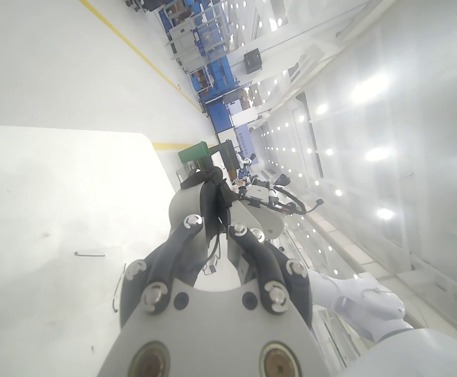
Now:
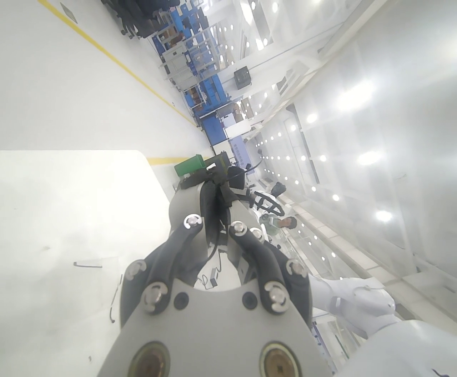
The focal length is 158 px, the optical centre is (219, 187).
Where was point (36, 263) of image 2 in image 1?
[35, 251]
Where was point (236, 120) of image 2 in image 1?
[243, 108]
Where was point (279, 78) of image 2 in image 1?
[292, 64]
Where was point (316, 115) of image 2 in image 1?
[327, 106]
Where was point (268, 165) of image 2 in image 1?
[273, 156]
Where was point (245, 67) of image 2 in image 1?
[256, 49]
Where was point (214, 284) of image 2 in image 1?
[213, 270]
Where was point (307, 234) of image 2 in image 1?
[306, 227]
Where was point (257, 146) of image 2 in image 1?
[263, 136]
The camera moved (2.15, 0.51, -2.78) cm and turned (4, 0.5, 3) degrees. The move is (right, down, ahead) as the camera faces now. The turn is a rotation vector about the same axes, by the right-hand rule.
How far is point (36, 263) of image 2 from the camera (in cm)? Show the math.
In image 1: (35, 251)
Lens distortion: small
With the camera's turn undone = (35, 251) rotated by (-4, -0.5, -3) degrees = (29, 275)
Shift in y = 275 − 263 = 12 px
Pixels from centre = 275 − 187 = 88 px
Depth = (focal length × move down − pixels from centre × move ahead) ÷ shift = (158 × 0.51 − 88 × (-2.78)) ÷ 12 = (80.58 − (-244.64)) ÷ 12 = 325.22 ÷ 12 = 27.1 cm
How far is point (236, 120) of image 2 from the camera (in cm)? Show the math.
In image 1: (243, 108)
Lens distortion: small
With the camera's turn undone = (243, 108) rotated by (-4, -0.5, -3) degrees = (237, 120)
Shift in x = 237 − 236 = 1 px, too small to triangulate
Estimated depth ≈ 685.6 cm
